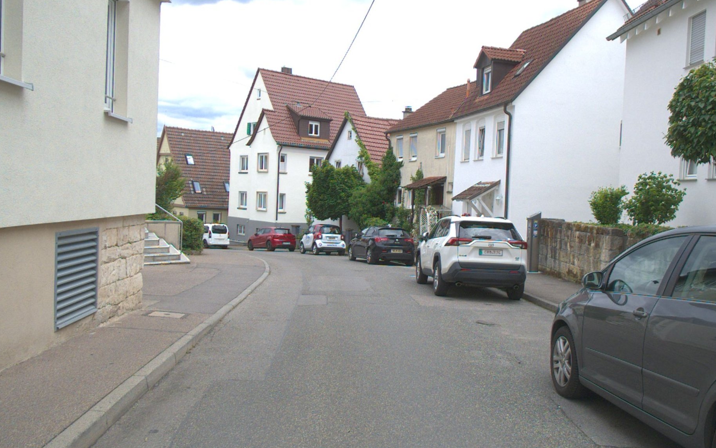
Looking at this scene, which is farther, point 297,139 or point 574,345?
point 297,139

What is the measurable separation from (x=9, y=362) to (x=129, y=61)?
411 cm

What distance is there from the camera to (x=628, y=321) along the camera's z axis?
15.3ft

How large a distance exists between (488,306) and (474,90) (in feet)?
63.1

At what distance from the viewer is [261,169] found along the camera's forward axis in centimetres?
4889

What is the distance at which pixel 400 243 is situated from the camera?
2373 centimetres

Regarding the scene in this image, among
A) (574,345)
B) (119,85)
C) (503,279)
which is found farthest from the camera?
(503,279)

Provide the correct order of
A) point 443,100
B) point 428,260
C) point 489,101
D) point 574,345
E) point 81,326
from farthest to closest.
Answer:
point 443,100, point 489,101, point 428,260, point 81,326, point 574,345

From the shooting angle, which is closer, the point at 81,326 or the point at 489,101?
the point at 81,326

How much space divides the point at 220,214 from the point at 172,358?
173 feet

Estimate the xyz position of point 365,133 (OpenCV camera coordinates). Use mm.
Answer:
(500, -5556, 40651)

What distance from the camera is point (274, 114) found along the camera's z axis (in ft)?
160

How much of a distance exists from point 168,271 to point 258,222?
1332 inches

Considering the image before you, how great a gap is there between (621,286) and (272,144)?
144 feet

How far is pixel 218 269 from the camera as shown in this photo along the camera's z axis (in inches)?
682

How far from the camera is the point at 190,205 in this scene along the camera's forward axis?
183 ft

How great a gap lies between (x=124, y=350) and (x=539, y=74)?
20194 mm

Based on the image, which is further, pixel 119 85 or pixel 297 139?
pixel 297 139

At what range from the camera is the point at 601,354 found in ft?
16.9

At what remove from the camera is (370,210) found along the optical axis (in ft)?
114

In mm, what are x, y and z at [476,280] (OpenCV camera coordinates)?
(2369, 1082, 12602)

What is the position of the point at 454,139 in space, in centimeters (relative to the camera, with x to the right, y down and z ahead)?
(446, -372, 2921)

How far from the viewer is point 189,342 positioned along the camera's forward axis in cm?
707
